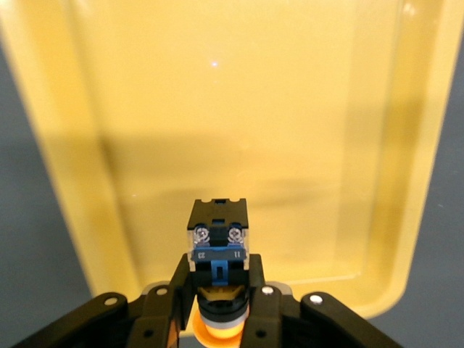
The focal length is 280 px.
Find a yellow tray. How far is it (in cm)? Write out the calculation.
Location: (299, 106)
Endpoints: (43, 158), (433, 158)
Apparent size = 433 - 43 = 390 px
Physical size ≈ 26.9 cm
Depth = focal length · physical size / apparent size = 280 · 26.9 / 390 = 19.3 cm
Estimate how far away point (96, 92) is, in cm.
19.6
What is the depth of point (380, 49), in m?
0.20
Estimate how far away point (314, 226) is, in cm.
24.9
